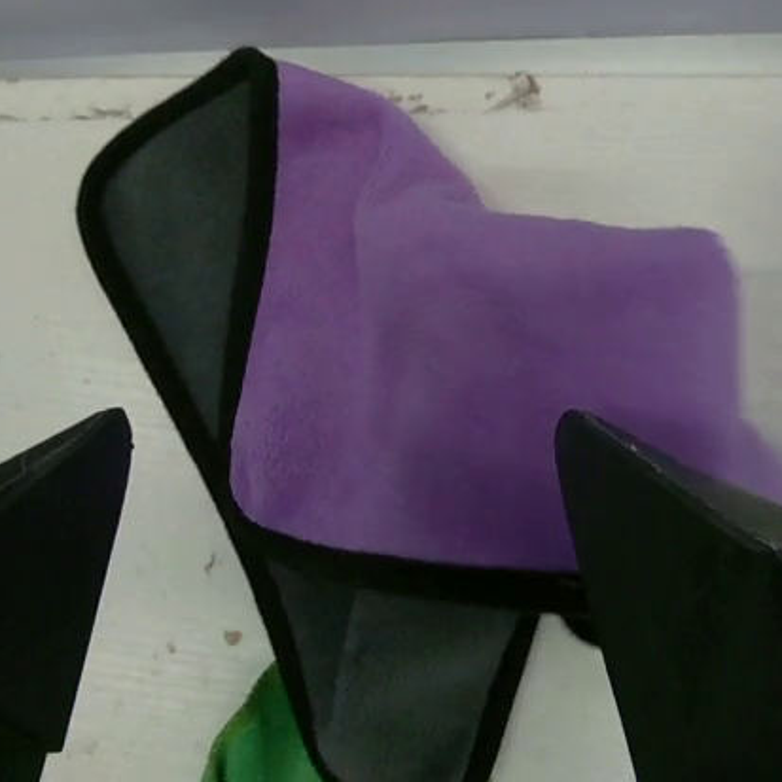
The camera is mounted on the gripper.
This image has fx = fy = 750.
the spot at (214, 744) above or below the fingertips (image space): below
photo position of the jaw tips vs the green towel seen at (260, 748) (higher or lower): higher
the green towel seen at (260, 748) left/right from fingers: left by 2.7 centimetres
